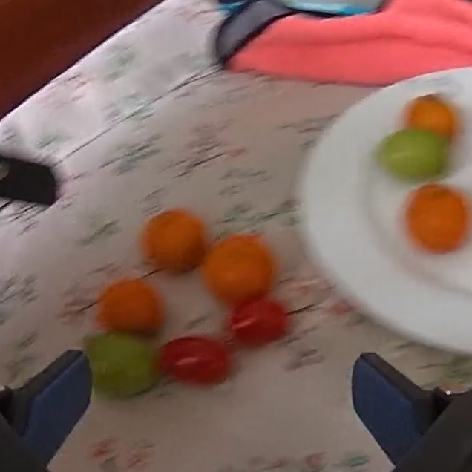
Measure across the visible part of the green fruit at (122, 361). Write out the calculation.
Physical size ≈ 2.8 cm
Endpoints: (122, 333), (122, 398)
Apparent size = 398 − 333 = 65 px
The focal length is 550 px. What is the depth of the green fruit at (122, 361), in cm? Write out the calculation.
Depth = focal length × physical size / apparent size = 550 × 2.8 / 65 = 23.7 cm
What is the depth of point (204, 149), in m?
0.348
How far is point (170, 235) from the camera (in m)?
0.268
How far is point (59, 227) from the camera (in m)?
0.332
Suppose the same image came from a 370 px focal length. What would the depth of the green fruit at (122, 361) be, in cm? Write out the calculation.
Depth = focal length × physical size / apparent size = 370 × 2.8 / 65 = 15.9 cm
